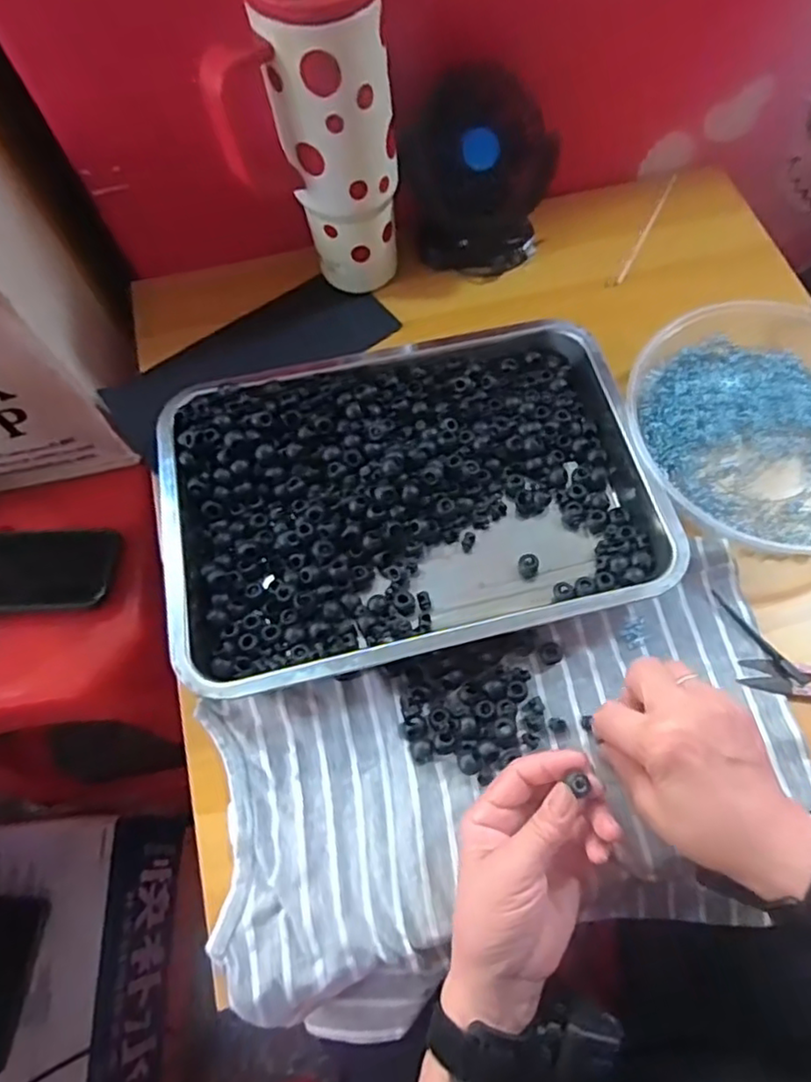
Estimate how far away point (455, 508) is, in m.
0.442
